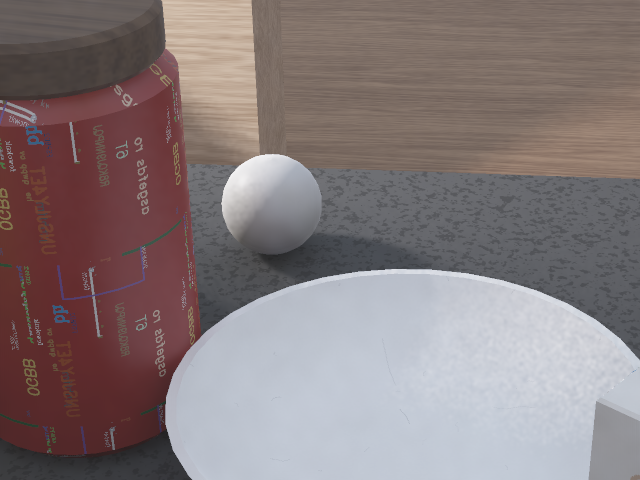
**Question:** Which is closer: point 585,273, point 100,114?
**Answer:** point 100,114

**Question:** Which one is more distant from the lens: point 196,166 or point 461,344?
**Answer:** point 196,166

**Question:** Compare the depth of point 161,255 and point 199,284. Which is farther?
**Answer:** point 199,284

**Question:** Looking at this photo, what's the depth of point 379,200 in cm? A rough figure will do. Just the number.
**Answer:** 52

**Question:** How far is the ball seen at 271,204 from me, looking through this camera in cm? A rough figure will do. Just the number.
**Answer:** 46

